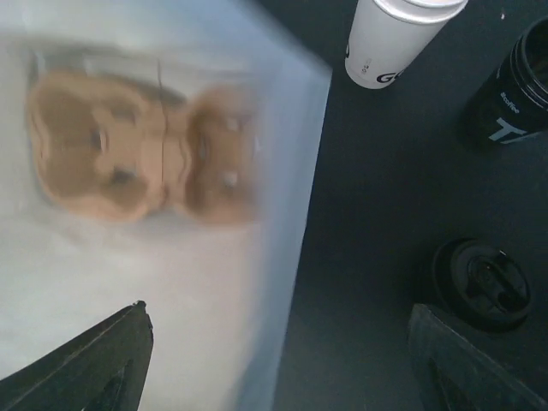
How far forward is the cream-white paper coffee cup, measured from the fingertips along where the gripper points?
Around 245 mm
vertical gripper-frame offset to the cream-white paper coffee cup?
Up: 83 mm
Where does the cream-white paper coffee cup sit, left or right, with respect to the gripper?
Right
